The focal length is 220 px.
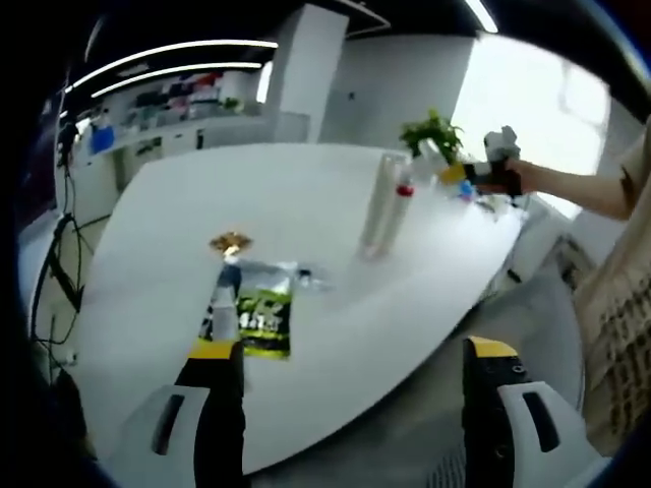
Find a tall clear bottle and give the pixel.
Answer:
[381, 208]

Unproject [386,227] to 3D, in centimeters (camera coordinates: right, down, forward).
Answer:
(6.9, -4.1, 37.6)

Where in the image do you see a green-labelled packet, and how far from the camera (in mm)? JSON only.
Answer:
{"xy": [263, 321], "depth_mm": 242}

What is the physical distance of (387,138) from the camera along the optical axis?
2635mm

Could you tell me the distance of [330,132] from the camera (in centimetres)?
326.6

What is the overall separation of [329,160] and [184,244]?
0.742m

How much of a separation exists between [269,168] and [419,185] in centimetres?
62.5

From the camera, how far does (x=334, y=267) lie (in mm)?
353

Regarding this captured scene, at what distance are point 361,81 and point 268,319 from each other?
343.0cm

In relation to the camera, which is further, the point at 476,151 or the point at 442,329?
the point at 476,151

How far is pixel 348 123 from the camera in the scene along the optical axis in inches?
116.52

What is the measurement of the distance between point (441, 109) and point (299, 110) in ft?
5.819

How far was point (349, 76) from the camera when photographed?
256.8cm

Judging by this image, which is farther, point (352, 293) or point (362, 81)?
point (362, 81)

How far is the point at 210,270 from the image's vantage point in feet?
0.932

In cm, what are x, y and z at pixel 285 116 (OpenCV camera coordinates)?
(-57.1, -124.3, 167.4)

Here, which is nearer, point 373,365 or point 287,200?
point 373,365

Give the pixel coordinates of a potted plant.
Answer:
(432, 137)

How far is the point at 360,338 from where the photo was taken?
0.845 ft

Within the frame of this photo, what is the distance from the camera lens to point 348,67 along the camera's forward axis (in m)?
2.504
